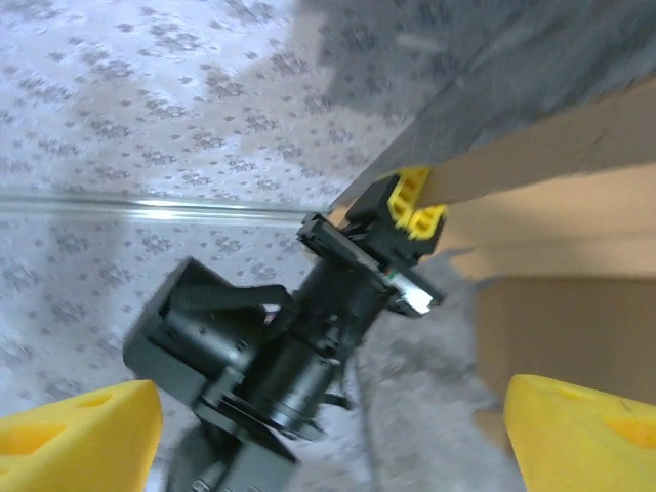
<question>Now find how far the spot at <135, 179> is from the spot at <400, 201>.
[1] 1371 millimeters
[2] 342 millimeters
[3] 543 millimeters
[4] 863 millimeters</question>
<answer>[3]</answer>
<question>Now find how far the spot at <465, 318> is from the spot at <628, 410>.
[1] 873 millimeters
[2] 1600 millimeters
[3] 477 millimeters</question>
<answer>[3]</answer>
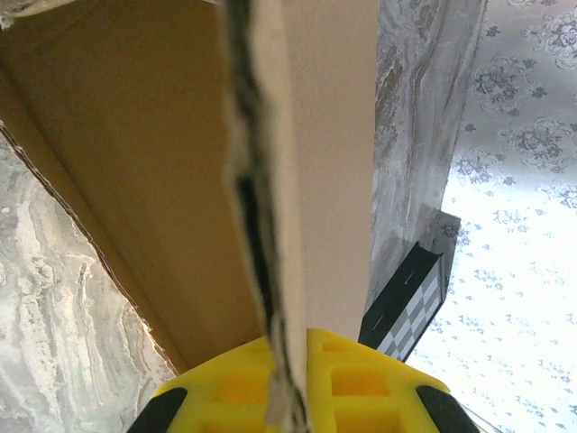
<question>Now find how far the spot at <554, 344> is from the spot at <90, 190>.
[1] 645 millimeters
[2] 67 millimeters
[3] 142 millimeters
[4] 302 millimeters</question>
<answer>[1]</answer>
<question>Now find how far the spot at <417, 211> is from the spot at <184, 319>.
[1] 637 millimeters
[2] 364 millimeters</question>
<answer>[2]</answer>
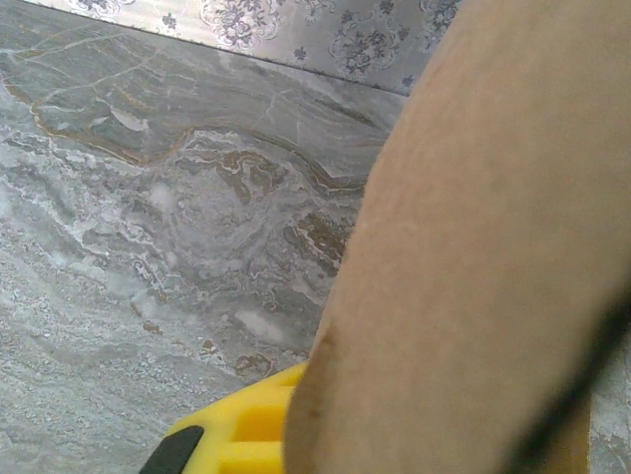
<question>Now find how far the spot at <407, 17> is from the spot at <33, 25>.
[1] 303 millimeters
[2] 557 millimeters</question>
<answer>[1]</answer>
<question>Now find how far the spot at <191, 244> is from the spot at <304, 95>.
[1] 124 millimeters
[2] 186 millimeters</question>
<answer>[2]</answer>
